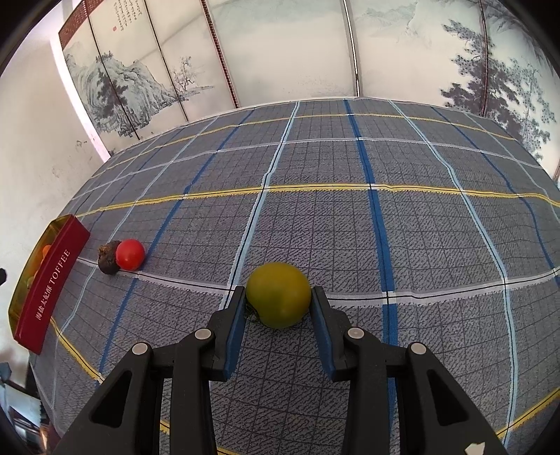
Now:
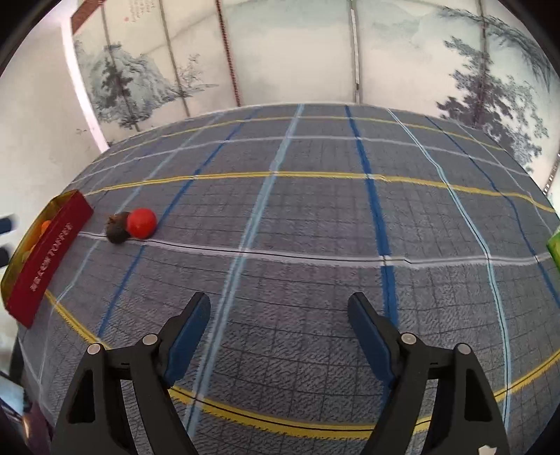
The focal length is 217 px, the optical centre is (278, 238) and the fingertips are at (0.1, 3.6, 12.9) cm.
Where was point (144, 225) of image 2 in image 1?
[132, 258]
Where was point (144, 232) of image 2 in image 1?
[133, 265]
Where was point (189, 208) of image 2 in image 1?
[177, 235]
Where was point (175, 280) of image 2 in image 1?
[164, 319]
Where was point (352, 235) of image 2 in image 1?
[351, 265]
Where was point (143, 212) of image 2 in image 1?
[131, 243]
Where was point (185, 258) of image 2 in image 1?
[174, 295]
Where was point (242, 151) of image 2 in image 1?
[234, 162]
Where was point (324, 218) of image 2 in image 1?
[319, 245]
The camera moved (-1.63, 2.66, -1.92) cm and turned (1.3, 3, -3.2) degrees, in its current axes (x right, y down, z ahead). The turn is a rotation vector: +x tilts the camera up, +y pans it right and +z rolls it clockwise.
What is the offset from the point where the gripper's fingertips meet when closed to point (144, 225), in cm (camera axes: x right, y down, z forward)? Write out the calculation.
Match in image 1: (132, 258)
Lens distortion: too large to triangulate
Estimated depth: about 17.7 cm
Right of the camera: about -12.8 cm
Down from the camera: about -1.2 cm
From the fingertips = (right, down, depth) - fingertips = (-12.8, -1.2, 17.7) - (0.1, 3.6, 12.9) = (-12.9, -4.8, 4.8) cm
Would the fingertips close on that exact spot? no
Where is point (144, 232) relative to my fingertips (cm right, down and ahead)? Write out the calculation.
Match in image 1: (133, 265)
Lens distortion: too large to triangulate
Estimated depth: about 17.9 cm
Right of the camera: about -12.9 cm
Down from the camera: about -0.6 cm
From the fingertips = (right, down, depth) - fingertips = (-12.9, -0.6, 17.9) - (0.1, 3.6, 12.9) = (-13.0, -4.2, 5.0) cm
Would the fingertips close on that exact spot? no
